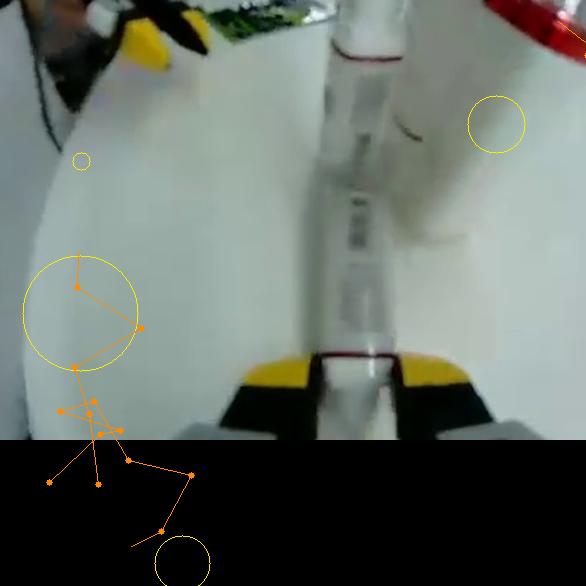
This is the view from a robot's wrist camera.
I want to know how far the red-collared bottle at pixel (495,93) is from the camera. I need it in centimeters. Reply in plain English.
It's 7.5 cm away.

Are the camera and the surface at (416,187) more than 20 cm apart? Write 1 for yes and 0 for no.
0

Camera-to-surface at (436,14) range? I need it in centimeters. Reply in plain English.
10.0 cm from the camera.

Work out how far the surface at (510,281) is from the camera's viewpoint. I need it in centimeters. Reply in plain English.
Roughly 13.8 cm.

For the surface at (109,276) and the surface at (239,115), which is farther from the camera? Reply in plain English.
Probably the surface at (239,115).

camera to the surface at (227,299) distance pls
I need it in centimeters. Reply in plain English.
Its depth is about 14.3 cm.

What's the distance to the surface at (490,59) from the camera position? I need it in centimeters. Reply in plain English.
I'd estimate 7.1 cm.

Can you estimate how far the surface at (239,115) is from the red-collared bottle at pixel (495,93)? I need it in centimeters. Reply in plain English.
Looks like 17.5 cm.

